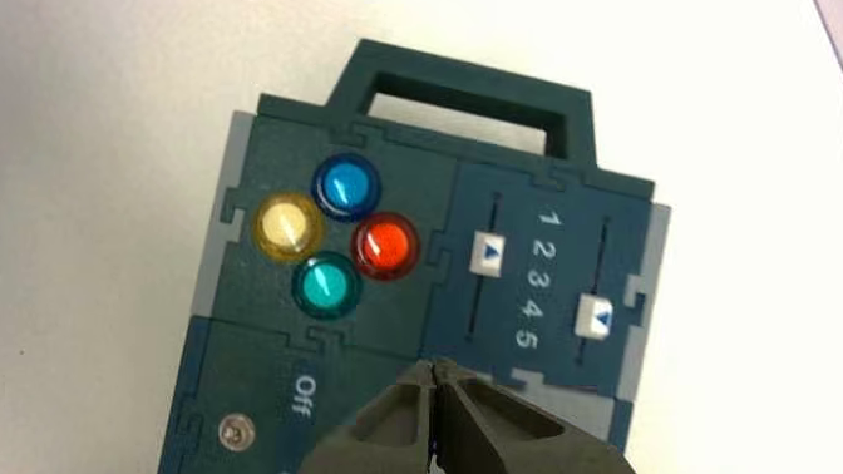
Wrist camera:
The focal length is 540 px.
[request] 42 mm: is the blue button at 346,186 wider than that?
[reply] No
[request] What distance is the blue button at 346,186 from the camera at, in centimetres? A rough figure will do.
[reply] Around 24 cm
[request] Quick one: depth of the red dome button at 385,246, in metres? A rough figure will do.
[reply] Around 0.25 m
